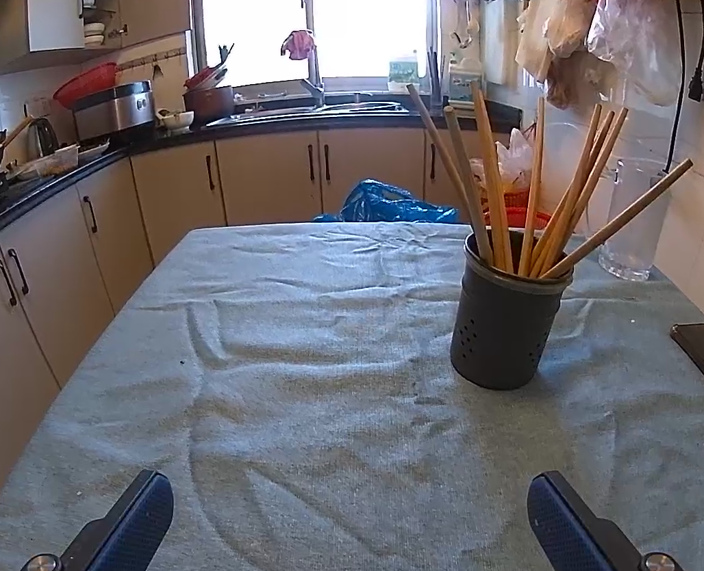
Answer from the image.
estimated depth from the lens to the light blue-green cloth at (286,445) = 25.8 centimeters.
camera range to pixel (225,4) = 166.6 centimeters.
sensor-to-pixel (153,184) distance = 146.1 centimeters.
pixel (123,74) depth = 168.5 centimeters.
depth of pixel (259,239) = 56.8 centimeters.
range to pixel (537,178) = 31.3 centimeters.
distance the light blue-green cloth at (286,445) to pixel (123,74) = 214.9 centimeters.
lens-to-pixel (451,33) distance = 160.2 centimeters.
